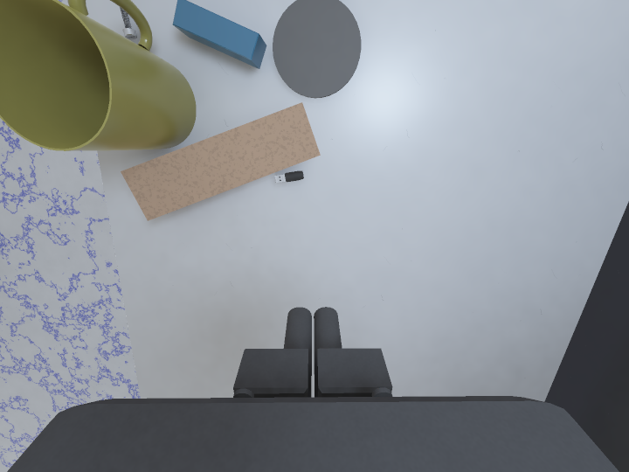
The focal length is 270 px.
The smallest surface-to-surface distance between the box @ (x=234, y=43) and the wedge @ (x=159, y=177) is 4.5 centimeters.
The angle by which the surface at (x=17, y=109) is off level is 90 deg.
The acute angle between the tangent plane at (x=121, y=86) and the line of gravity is 0 deg.
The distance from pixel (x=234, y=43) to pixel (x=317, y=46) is 8.0 centimeters.
